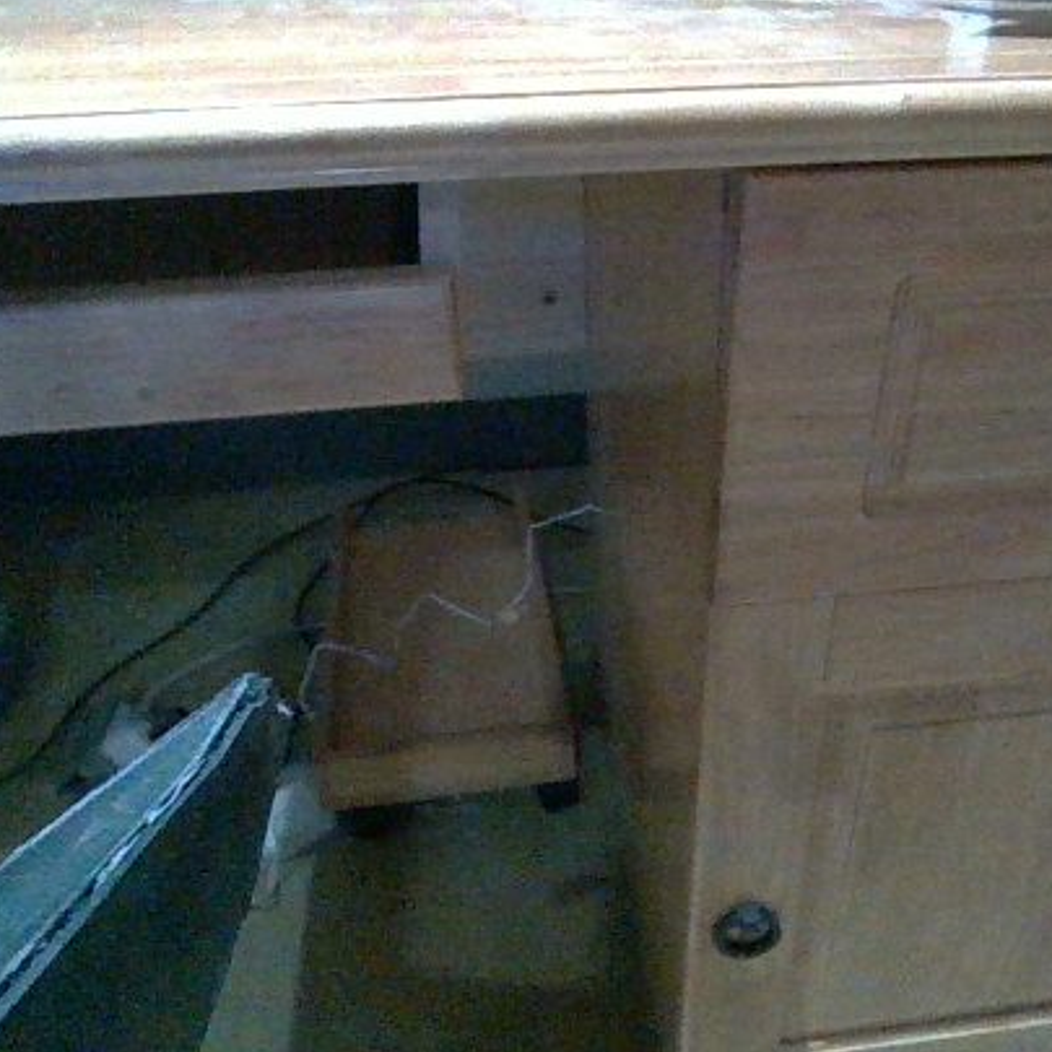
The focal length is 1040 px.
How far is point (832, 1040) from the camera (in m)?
0.667
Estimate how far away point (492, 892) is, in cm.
91.5
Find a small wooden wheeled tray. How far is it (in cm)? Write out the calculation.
Location: (458, 707)
Opposite edges: (322, 657), (551, 626)
Apparent size = √((551 - 322)² + (657 - 626)²) = 231 px
Physical size ≈ 22.8 cm
Distance = focal length · physical size / apparent size = 1040 · 22.8 / 231 = 102.6 cm
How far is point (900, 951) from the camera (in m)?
0.628
